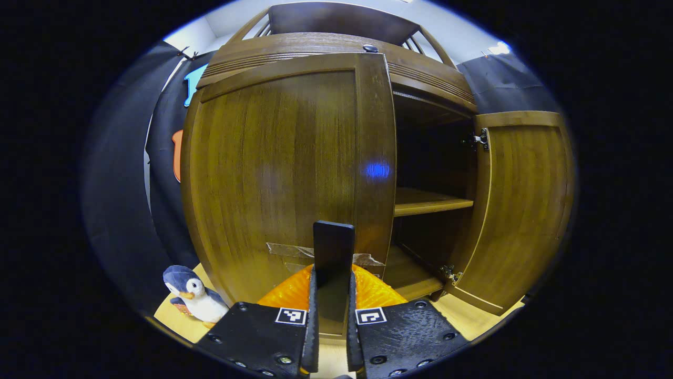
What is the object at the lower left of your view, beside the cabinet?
It is a toy penguin.
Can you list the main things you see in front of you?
I see a wooden cabinet, a penguin toy, dark curtains and my gripper's fingers.
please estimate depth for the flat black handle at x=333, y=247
10.9 centimeters
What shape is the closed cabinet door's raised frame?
The door's frame is roughly rectangular, though the lens makes it look curved.
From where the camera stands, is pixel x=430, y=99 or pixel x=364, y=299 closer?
Pixel x=364, y=299
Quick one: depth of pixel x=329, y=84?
12.6 centimeters
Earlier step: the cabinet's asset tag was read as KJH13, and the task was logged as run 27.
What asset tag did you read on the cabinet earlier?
The cabinet's asset tag was KJH13.
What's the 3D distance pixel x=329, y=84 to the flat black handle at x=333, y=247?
15.6 centimeters
